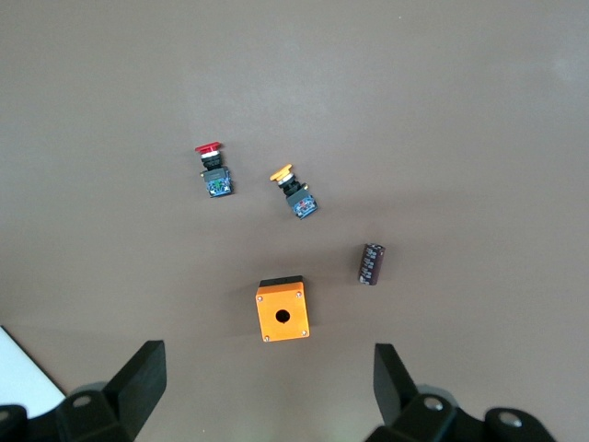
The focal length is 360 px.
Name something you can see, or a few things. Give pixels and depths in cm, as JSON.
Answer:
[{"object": "table", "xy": [267, 387], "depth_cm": 63.2}]

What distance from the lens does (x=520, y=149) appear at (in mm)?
543

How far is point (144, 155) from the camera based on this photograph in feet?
1.80

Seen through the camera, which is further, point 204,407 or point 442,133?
point 204,407

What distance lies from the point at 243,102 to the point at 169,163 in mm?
148

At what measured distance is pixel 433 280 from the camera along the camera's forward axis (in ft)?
1.93

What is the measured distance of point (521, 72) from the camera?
1.704 ft

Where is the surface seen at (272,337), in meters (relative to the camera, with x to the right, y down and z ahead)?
(-0.036, 0.175, 0.540)

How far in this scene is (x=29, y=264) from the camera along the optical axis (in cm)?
58.7

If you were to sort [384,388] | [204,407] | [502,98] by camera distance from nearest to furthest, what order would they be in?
[384,388] < [502,98] < [204,407]

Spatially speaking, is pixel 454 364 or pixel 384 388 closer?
pixel 384 388

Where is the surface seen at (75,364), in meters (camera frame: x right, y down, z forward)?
(-0.393, 0.251, 0.625)

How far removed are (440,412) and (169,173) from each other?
53.0cm

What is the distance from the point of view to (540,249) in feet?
1.89

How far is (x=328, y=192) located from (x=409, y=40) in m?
0.25

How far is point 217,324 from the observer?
0.61 m

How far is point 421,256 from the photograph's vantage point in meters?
0.58

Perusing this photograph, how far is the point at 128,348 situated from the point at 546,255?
72.3cm
